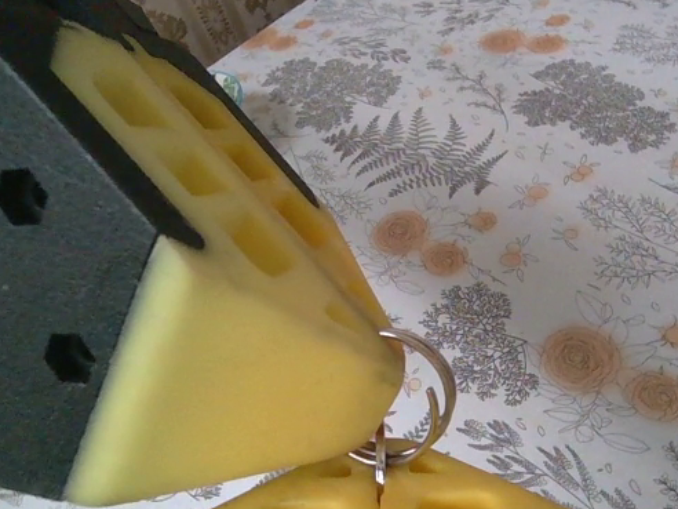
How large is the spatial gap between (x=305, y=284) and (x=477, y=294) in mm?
276

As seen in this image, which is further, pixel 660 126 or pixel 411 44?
pixel 411 44

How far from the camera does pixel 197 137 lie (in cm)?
7.6

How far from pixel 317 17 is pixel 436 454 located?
0.62 meters

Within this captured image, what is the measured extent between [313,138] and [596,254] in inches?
10.21

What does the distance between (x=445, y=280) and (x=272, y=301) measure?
0.29 metres

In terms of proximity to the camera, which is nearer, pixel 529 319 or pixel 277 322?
pixel 277 322

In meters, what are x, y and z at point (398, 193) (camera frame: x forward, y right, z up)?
(0.404, 0.045, 0.045)

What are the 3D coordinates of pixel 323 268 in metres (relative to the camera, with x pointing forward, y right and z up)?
(0.080, -0.002, -0.002)

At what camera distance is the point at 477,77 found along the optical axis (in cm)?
46.8

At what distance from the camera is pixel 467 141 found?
0.42m

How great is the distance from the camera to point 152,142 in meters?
0.07

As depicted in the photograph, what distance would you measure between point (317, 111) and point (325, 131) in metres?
0.04

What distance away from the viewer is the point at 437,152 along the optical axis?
0.42 metres

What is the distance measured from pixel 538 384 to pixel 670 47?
0.32m

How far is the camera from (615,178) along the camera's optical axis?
35.5cm

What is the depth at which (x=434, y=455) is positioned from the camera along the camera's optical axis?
0.08 m

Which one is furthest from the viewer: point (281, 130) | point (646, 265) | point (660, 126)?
point (281, 130)

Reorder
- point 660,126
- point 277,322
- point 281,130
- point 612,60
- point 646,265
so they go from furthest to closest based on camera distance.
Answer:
point 281,130 > point 612,60 > point 660,126 > point 646,265 > point 277,322

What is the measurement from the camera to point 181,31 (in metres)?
0.66

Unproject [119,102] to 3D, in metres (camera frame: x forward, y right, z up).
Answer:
(0.071, -0.028, 0.019)

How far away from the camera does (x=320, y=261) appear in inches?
3.22

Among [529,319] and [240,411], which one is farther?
[529,319]
